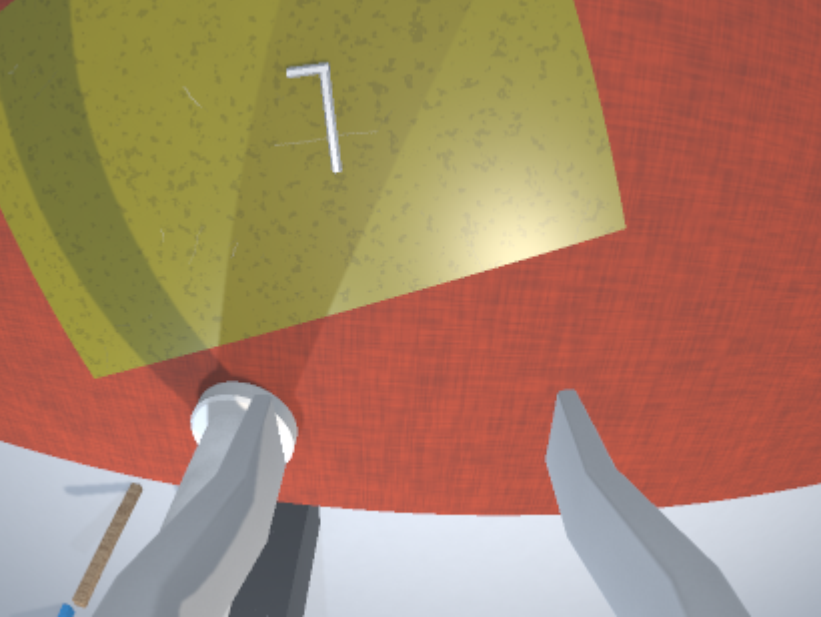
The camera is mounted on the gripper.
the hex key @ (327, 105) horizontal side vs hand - Left
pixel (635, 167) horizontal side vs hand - Right
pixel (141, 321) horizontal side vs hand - Left
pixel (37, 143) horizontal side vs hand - Left
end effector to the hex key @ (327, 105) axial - 22.9 cm
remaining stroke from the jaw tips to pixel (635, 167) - 23.0 cm
